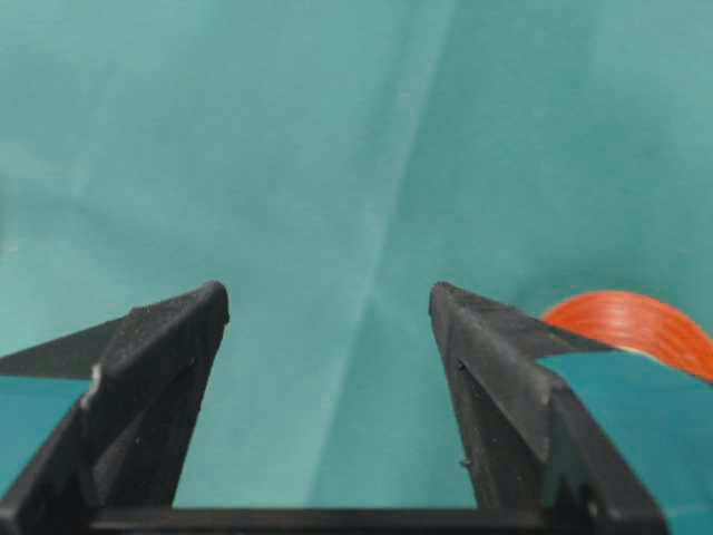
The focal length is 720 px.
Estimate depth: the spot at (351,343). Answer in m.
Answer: Roughly 0.251 m from the viewpoint.
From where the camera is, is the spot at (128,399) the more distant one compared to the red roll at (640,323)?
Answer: No.
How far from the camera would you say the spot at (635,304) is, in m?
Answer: Roughly 0.241 m from the viewpoint.
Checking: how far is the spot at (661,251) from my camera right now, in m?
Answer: Depth: 0.265 m.
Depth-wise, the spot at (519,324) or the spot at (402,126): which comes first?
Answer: Going with the spot at (519,324).
